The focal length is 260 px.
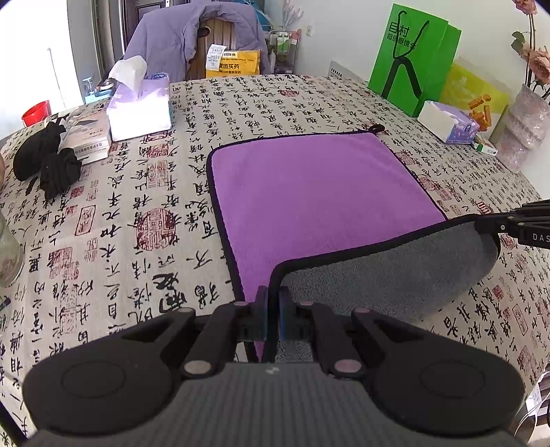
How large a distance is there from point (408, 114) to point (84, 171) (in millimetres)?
674

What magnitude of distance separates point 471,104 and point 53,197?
978 millimetres

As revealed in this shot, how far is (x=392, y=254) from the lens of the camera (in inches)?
7.58

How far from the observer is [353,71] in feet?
3.879

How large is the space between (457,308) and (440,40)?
1.773 feet

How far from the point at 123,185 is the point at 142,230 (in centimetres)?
8.5

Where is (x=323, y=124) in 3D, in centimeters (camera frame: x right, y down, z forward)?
(8.7, -17.9, 41.3)

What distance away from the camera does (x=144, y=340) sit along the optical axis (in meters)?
0.070

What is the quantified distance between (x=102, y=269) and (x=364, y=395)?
9.83 inches

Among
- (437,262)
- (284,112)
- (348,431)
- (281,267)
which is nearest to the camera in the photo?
(348,431)

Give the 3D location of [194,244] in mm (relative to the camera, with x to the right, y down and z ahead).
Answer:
(-77, 15, 241)

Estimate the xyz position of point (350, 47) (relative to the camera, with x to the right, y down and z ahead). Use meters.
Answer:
(0.434, -1.017, 1.131)

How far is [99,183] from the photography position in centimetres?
28.2

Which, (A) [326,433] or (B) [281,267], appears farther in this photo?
(B) [281,267]

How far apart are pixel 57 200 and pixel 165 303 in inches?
9.14

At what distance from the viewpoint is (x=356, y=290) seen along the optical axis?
17.5 cm

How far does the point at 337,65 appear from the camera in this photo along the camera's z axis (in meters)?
1.303

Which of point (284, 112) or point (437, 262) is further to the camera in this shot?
point (284, 112)

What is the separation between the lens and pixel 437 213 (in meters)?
0.301

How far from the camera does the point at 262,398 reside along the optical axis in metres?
0.048

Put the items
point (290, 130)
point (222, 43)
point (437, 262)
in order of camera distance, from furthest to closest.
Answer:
point (222, 43) → point (290, 130) → point (437, 262)

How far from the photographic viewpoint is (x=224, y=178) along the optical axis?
294 millimetres

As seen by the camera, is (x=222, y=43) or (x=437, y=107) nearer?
(x=437, y=107)
